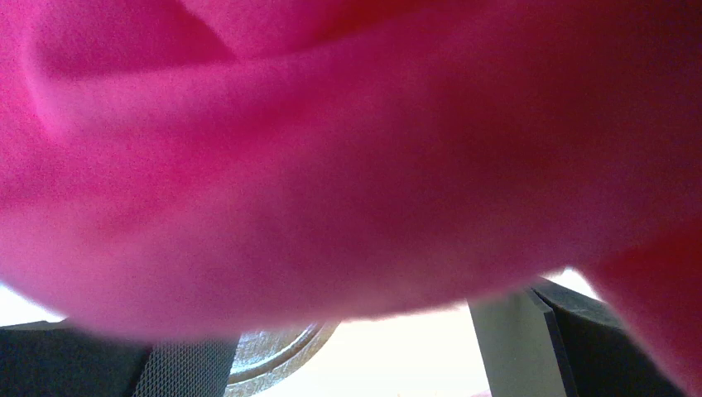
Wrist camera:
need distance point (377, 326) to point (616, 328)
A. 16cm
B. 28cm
A
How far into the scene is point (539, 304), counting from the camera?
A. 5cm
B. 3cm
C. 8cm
C
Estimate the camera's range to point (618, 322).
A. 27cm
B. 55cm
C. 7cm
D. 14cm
C
